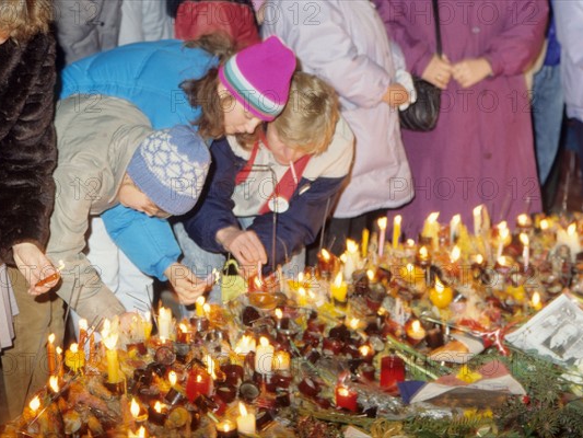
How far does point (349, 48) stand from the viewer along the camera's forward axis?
14.1ft

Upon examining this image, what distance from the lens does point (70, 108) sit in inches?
137

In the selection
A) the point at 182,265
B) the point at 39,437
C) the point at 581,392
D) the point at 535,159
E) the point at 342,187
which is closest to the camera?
the point at 39,437

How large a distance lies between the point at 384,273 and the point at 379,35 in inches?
54.1

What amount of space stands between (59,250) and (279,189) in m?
1.07

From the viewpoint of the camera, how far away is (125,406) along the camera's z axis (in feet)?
8.83

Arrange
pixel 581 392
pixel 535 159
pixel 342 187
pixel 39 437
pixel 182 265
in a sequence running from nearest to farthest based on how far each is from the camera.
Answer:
1. pixel 39 437
2. pixel 581 392
3. pixel 182 265
4. pixel 342 187
5. pixel 535 159

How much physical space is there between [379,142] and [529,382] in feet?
5.68

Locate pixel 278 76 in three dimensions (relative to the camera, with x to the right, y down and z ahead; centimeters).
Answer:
(-5, -53, 358)

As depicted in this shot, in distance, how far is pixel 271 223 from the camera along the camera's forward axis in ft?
13.2

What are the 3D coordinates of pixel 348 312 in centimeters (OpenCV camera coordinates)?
(20, 33, 338)

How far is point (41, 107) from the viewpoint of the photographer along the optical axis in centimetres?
315

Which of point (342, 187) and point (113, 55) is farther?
point (342, 187)

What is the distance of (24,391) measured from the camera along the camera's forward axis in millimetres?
3535

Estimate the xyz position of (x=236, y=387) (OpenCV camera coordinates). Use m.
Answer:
(-0.16, 0.50, 2.85)

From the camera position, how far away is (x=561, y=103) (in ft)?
18.4

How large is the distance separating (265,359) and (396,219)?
122cm

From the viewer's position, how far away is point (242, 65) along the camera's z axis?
3.60 m

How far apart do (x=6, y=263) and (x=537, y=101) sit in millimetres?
3466

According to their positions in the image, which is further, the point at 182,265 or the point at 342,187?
the point at 342,187

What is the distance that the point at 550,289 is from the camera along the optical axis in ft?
12.0

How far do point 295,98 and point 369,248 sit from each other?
0.68 m

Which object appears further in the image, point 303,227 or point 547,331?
point 303,227
